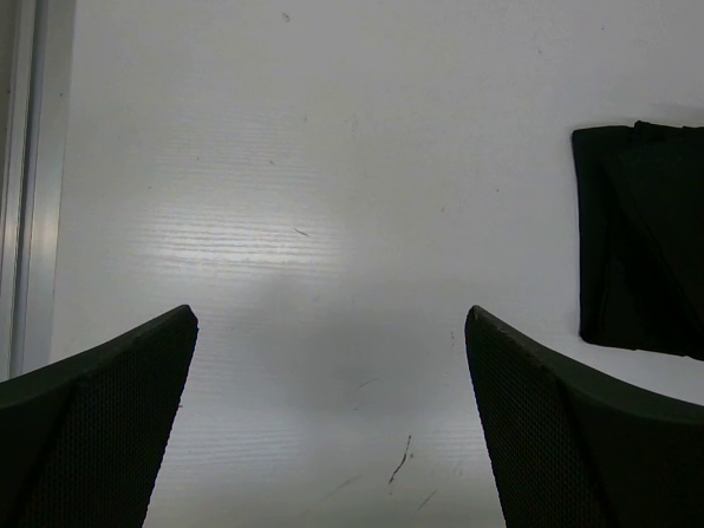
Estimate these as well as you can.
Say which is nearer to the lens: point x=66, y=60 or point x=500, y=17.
point x=66, y=60
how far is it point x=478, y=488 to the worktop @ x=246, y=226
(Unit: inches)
11.0
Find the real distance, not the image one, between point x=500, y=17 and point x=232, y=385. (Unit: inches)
14.5
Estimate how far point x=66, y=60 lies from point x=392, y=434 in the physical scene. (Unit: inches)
14.7
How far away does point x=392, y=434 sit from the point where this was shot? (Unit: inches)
14.3
